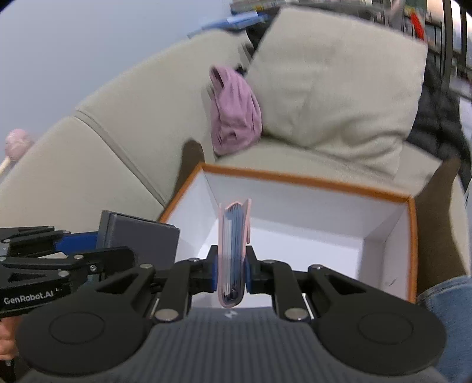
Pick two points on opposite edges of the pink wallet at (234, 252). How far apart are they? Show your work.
Actual size ≈ 1.5 cm
Opposite edges: (218, 252), (246, 253)
Apparent size = sqrt((246 - 218)^2 + (253 - 252)^2) = 28 px
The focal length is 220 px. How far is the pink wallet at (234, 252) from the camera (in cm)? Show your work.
Depth = focal length * actual size / apparent size = 220 * 1.5 / 28 = 11.8 cm
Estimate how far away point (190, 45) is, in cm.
47.5
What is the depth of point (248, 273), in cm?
9.4
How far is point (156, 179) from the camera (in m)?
0.398
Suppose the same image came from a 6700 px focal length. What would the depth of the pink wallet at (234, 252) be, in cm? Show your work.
Depth = focal length * actual size / apparent size = 6700 * 1.5 / 28 = 358.9 cm
